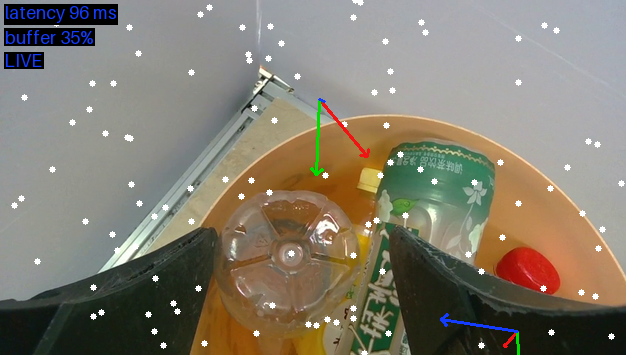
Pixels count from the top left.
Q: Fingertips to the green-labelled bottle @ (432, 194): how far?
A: roughly 7.7 centimetres
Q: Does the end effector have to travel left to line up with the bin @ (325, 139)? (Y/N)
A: N
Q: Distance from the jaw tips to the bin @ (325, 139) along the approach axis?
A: roughly 6.9 centimetres
